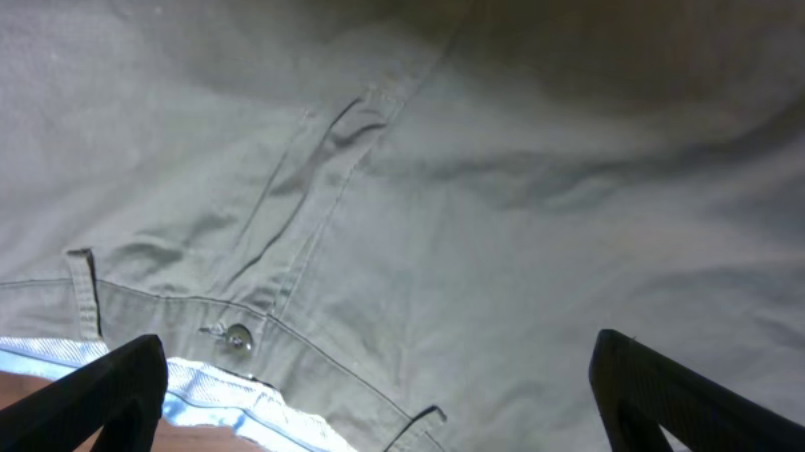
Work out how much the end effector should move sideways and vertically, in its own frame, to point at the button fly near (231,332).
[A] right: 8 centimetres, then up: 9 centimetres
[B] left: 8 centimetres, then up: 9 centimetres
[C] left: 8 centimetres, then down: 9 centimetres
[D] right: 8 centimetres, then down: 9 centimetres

C

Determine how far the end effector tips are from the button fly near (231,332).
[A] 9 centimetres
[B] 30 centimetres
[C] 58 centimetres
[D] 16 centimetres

D

